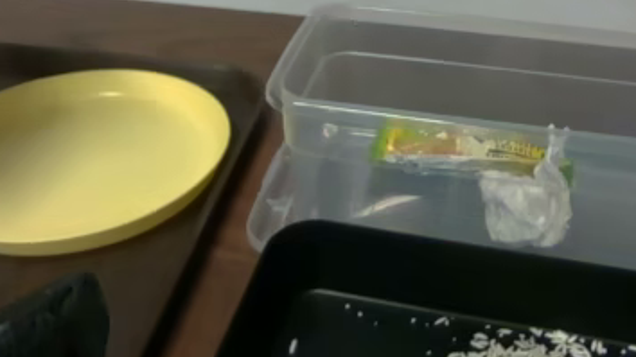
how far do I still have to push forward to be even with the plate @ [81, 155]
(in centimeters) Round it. 26 centimeters.
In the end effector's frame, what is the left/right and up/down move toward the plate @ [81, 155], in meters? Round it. 0.20 meters left, 0.12 meters down.
